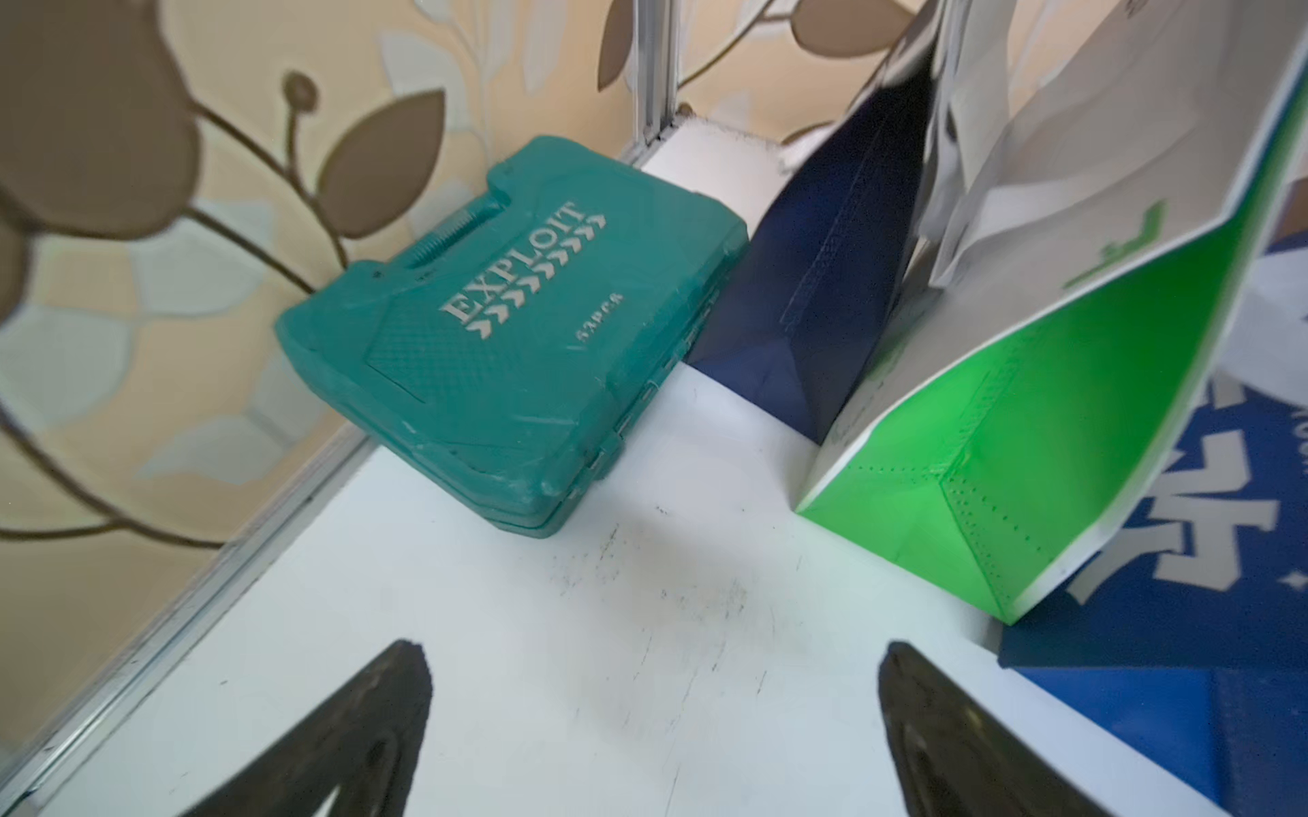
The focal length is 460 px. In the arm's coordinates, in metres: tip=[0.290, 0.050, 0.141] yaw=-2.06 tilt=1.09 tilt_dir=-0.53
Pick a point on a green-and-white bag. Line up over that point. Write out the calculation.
Green-and-white bag: pixel (1010, 423)
Going straight down, the gripper lands at: (633, 714)
Error right in the image: about 0.151 m
Error up in the image: about 0.089 m
Image right, in the arm's axes = (cos(yaw), sin(yaw)) = (cos(-2.06), sin(-2.06)) = (-0.470, -0.883)
Image up, in the arm's axes = (-sin(yaw), cos(yaw)) = (0.883, -0.470)
Move = error right * image right + error up * image up = 0.151 * (-0.470, -0.883) + 0.089 * (0.883, -0.470) = (0.008, -0.175) m
Target = tip + move = (0.290, 0.050) + (0.008, -0.175) = (0.298, -0.125) m
Distance to move = sqrt(0.008^2 + (-0.175)^2) = 0.175 m
Lined up already (within 0.02 m)? 0.175 >= 0.02, so no
